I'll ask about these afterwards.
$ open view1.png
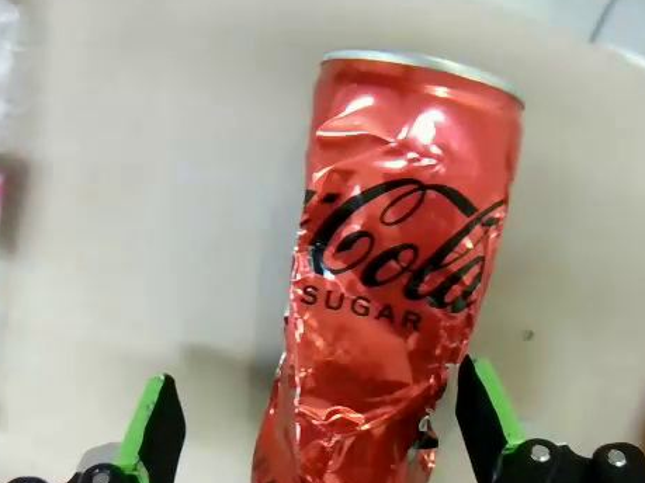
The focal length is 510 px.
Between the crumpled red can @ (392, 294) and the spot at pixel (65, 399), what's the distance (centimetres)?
13.0

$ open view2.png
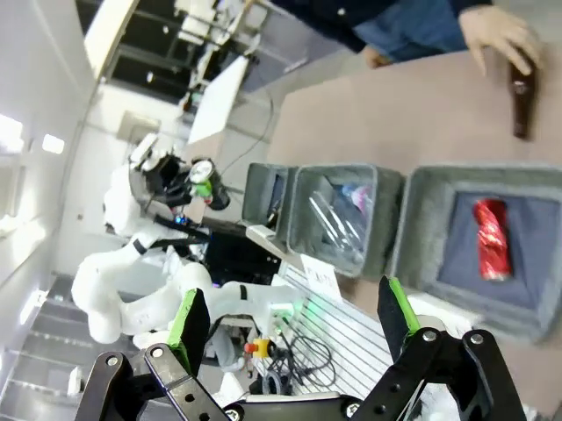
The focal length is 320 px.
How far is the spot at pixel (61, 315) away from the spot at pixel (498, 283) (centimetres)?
497.2

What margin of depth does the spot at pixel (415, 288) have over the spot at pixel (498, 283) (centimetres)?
11.7

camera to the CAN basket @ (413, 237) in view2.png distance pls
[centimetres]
52.1

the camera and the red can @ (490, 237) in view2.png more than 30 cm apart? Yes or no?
yes

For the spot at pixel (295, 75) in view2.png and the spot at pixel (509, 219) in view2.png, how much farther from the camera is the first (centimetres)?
263.5

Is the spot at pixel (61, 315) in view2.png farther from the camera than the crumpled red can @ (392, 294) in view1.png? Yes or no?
yes

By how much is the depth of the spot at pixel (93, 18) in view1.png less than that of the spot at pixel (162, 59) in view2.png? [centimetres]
550.1

